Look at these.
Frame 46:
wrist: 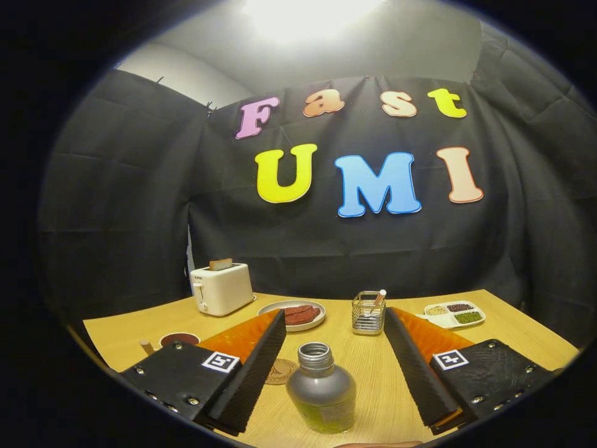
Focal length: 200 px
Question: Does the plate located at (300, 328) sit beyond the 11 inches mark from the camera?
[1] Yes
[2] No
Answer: [1] Yes

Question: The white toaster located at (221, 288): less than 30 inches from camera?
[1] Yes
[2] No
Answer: [1] Yes

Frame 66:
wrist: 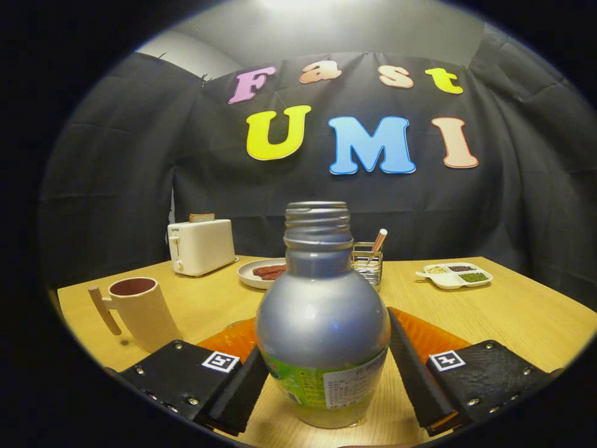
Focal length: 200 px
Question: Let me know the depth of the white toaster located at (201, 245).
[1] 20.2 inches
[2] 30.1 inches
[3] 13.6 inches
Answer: [1] 20.2 inches

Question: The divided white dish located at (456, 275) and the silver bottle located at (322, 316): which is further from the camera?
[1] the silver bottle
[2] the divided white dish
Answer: [2] the divided white dish

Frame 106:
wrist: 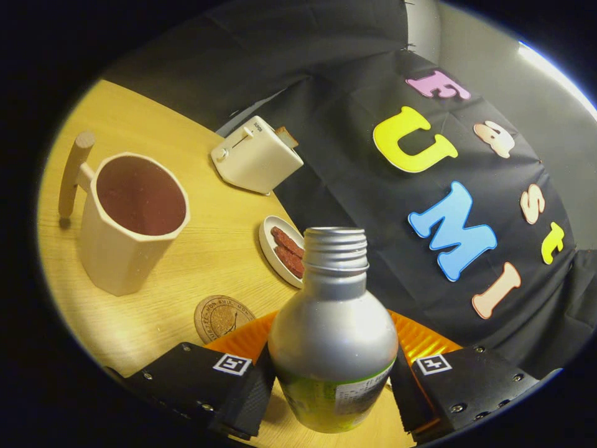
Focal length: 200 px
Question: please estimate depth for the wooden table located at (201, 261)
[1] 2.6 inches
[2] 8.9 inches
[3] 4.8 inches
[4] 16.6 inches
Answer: [2] 8.9 inches

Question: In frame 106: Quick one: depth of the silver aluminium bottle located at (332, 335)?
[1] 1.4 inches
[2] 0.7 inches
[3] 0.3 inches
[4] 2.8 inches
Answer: [4] 2.8 inches

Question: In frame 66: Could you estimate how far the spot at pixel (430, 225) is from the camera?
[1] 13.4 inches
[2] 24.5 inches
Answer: [2] 24.5 inches

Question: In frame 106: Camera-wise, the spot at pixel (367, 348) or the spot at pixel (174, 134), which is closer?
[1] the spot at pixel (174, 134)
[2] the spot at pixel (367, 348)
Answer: [2] the spot at pixel (367, 348)

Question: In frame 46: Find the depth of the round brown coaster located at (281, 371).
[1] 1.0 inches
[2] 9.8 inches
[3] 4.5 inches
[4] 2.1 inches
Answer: [2] 9.8 inches

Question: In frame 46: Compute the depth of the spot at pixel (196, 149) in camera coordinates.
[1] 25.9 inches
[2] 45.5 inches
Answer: [2] 45.5 inches

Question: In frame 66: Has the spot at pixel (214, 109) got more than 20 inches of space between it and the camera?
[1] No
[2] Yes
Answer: [2] Yes

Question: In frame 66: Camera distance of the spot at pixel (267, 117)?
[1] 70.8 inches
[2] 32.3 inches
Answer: [2] 32.3 inches

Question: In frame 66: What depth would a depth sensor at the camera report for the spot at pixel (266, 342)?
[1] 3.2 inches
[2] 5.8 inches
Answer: [1] 3.2 inches

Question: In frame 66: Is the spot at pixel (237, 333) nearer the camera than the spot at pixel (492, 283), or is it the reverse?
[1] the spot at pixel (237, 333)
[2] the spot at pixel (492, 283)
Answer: [1] the spot at pixel (237, 333)

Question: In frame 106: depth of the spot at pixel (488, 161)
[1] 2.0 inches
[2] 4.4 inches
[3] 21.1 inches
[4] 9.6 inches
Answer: [3] 21.1 inches

